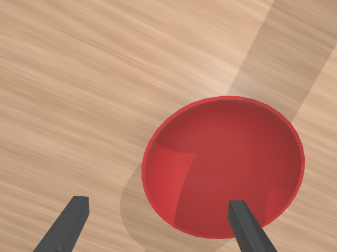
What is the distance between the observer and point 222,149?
24.5 centimetres

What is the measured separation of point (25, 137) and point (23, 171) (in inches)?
1.66

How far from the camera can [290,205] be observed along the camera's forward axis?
0.273 metres

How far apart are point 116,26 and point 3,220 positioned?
10.63 inches

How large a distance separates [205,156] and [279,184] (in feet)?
0.246

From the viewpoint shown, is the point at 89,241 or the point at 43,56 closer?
the point at 43,56

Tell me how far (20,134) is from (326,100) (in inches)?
12.57

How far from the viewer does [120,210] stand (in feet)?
0.902

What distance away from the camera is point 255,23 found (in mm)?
210

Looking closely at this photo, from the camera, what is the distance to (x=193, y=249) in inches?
11.58

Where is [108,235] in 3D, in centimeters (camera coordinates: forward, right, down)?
(28.7, -7.6, 13.8)

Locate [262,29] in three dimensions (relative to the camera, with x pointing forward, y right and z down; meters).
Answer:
(0.212, 0.086, -0.088)

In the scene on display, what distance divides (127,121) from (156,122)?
31mm

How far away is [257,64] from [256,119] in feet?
0.174

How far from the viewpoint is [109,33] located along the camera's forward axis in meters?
0.212

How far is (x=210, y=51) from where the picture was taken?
218 millimetres

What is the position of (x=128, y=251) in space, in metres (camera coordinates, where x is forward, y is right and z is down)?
(0.295, -0.052, 0.161)

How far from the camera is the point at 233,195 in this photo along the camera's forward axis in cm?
25.2

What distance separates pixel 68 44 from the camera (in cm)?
21.5
